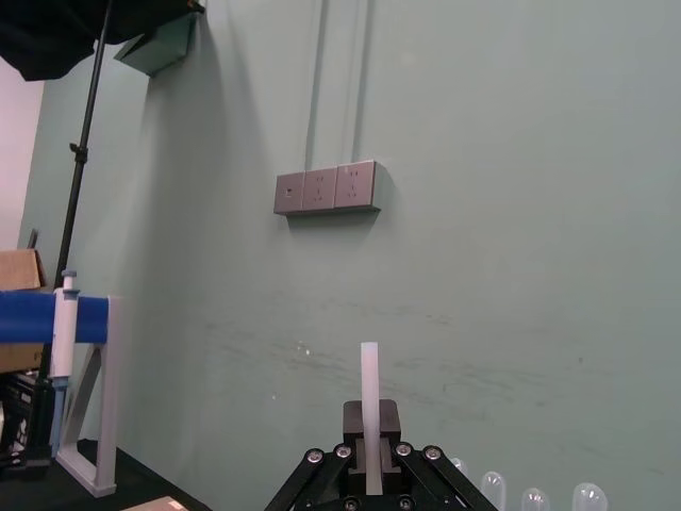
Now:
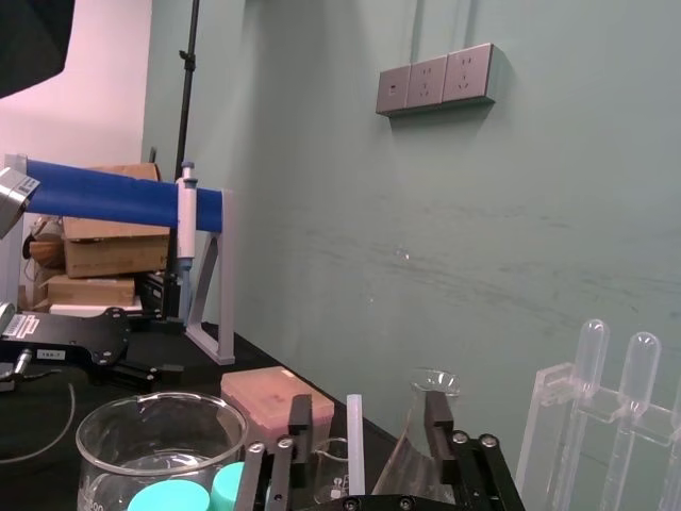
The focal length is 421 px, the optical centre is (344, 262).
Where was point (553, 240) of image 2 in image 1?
[438, 336]
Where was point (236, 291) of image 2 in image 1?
[126, 391]
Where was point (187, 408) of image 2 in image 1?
out of view
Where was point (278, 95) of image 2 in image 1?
[177, 188]
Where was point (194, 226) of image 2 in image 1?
[72, 340]
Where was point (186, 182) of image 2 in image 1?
[66, 293]
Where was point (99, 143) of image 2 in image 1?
out of view
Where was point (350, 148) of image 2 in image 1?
[250, 244]
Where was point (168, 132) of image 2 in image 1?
[54, 216]
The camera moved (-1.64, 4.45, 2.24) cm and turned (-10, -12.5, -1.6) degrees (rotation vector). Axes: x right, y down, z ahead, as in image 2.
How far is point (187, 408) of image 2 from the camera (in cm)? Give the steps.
In image 1: out of view, so can't triangulate
Estimated depth ≈ 28.9 cm
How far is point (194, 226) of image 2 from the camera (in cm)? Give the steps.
In image 1: (72, 340)
Lens distortion: small
With the camera's turn undone = (72, 340) rotated by (10, 12.5, 1.6) degrees = (190, 256)
Disparity in y = 256 - 226 = 30 px
Pixels from centre = 256 - 262 = -6 px
Depth = (focal length × move down - pixels from centre × move ahead) / disparity = (421 × 4.45 - (-6) × 2.24) / 30 = (1873.45 - (-13.44)) / 30 = 1886.89 / 30 = 62.9 cm
